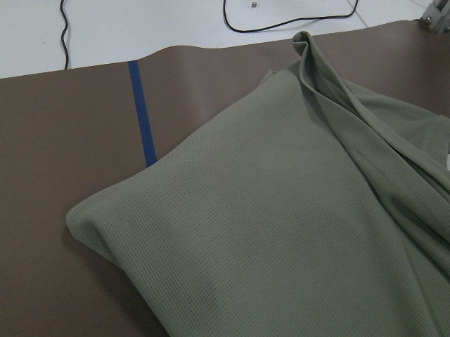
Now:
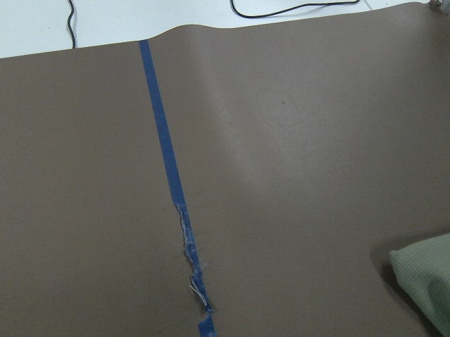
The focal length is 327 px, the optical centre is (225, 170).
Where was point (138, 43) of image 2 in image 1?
[127, 64]
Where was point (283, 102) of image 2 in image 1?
[269, 124]
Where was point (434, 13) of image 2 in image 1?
[423, 32]
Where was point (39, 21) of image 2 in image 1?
[34, 36]
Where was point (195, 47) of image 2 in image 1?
[184, 68]
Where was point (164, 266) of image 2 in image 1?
[147, 291]
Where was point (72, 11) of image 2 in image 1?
[65, 26]
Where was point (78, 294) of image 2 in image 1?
[62, 320]
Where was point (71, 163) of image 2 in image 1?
[58, 187]
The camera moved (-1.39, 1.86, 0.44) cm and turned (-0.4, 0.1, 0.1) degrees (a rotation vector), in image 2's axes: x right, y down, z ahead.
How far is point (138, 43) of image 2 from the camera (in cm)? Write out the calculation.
In image 1: (127, 64)
Lens distortion: small
With the camera's turn undone = (127, 64) rotated by (0.4, -0.1, -0.1) degrees = (126, 62)
Parallax in y = 62 - 43 = 19 px
Pixels from centre = 62 - 170 = -108 px
Depth = (focal length * move down - pixels from centre * move ahead) / parallax = (327 * 1.86 - (-108) * 0.44) / 19 = (608.22 - (-47.52)) / 19 = 655.74 / 19 = 34.5 cm
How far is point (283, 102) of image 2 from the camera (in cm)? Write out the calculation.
In image 1: (269, 124)
Lens distortion: small
With the camera's turn undone = (269, 124) rotated by (0.4, -0.1, -0.1) degrees = (268, 122)
Parallax in y = 122 - 102 = 20 px
Pixels from centre = 122 - 170 = -48 px
Depth = (focal length * move down - pixels from centre * move ahead) / parallax = (327 * 1.86 - (-48) * 0.44) / 20 = (608.22 - (-21.12)) / 20 = 629.34 / 20 = 31.5 cm
